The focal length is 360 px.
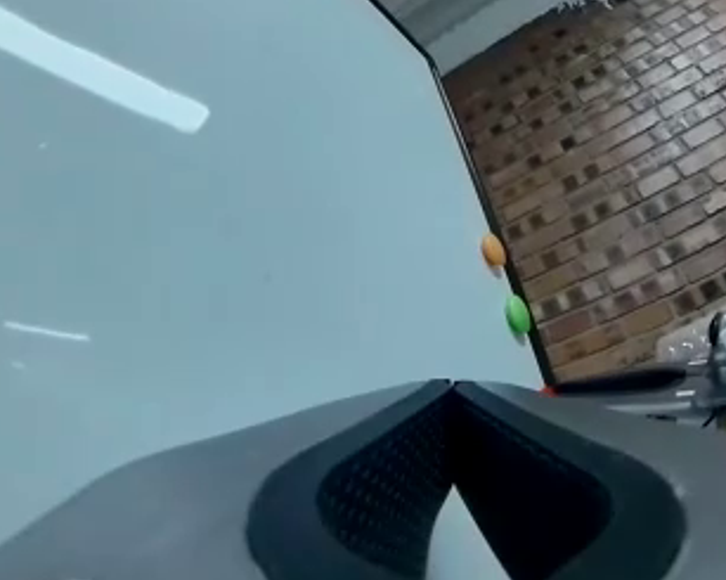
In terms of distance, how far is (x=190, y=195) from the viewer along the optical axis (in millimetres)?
103

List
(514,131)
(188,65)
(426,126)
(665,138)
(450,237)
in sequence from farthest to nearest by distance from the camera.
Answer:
(514,131) → (665,138) → (426,126) → (450,237) → (188,65)

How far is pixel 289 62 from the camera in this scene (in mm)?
163

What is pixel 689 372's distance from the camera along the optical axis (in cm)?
16.7

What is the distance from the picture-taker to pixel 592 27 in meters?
0.811

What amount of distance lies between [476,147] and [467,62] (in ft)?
1.328

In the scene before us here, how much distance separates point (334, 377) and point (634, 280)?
904 millimetres

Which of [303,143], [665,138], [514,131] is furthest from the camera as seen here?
[514,131]

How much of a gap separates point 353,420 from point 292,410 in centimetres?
2.5

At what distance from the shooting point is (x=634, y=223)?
73.2cm

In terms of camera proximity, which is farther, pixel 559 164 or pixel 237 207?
pixel 559 164

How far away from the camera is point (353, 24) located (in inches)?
9.79

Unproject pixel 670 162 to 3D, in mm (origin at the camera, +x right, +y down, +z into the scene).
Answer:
(788, -301, 667)

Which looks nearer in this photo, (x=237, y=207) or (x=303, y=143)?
(x=237, y=207)

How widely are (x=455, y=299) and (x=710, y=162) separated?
0.946m

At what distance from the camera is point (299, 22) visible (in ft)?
0.601

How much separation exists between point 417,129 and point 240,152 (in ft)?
0.609

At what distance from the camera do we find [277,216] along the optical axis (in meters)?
0.127

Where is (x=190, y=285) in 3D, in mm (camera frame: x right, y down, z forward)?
(-46, 0, 95)

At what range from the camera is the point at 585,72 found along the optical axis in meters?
0.829

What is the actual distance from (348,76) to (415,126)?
0.250 ft

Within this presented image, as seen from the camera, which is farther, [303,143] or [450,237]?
[450,237]

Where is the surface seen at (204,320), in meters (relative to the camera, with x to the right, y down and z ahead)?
(-0.042, 0.009, 0.095)
